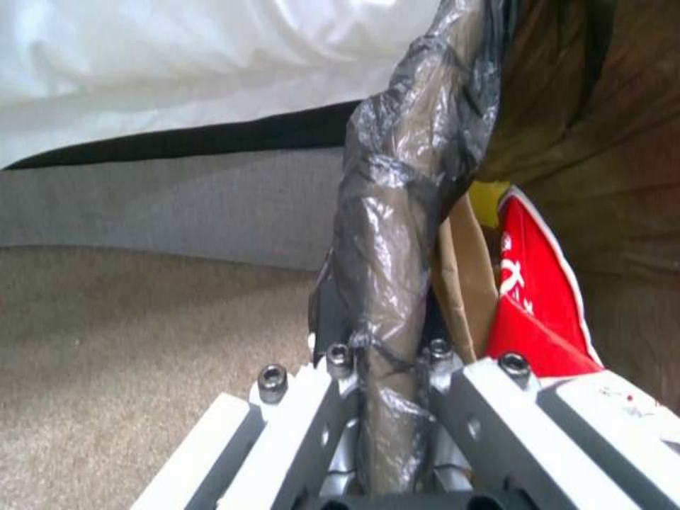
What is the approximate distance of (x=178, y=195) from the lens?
0.450 meters

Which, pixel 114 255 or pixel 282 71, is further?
pixel 114 255

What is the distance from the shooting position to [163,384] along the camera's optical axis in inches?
17.00

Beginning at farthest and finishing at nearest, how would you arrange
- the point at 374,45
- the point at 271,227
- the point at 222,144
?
the point at 271,227
the point at 222,144
the point at 374,45

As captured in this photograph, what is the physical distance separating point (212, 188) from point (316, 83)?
0.646 feet

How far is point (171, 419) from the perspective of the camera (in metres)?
0.415

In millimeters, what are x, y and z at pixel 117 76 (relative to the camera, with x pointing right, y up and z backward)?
(-161, 97, -252)

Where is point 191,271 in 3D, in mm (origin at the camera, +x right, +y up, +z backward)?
(-217, -19, -514)

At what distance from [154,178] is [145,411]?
0.214 meters

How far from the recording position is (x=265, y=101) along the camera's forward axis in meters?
0.316

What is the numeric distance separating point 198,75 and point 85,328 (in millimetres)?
321

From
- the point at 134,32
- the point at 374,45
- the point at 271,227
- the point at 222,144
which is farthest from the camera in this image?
the point at 271,227

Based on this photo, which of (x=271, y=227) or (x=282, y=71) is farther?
(x=271, y=227)

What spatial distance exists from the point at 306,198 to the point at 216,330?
0.187 m

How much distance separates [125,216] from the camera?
1.525ft

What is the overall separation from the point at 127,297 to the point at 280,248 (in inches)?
8.41

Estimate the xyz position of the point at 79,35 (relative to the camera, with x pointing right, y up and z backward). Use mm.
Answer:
(-171, 109, -228)

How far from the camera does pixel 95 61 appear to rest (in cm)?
24.1

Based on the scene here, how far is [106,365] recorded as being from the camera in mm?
422

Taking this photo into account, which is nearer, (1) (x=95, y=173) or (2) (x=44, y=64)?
(2) (x=44, y=64)

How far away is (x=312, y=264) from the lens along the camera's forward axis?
0.541 meters

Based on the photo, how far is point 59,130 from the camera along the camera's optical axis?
0.276m

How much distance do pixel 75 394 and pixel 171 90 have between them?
30.1 cm
